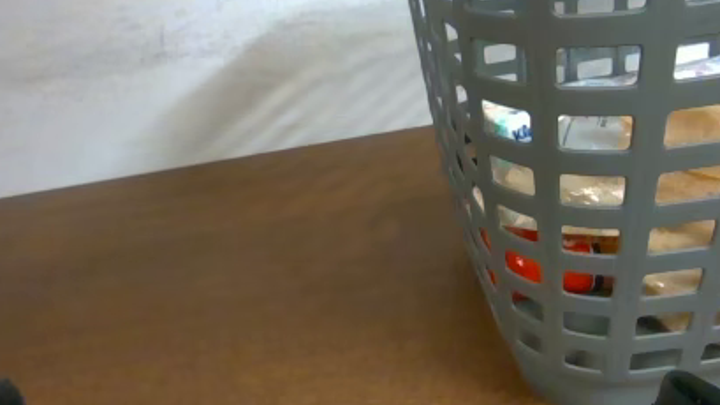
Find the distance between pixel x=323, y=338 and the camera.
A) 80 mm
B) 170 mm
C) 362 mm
C)
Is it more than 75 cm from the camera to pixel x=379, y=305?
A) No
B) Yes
A)
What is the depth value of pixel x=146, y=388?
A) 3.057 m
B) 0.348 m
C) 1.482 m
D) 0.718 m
B)
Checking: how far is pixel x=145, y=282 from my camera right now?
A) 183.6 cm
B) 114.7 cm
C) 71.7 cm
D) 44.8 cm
D)
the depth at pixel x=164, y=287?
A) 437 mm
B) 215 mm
A)
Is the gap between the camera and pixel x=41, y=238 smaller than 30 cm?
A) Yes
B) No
B)
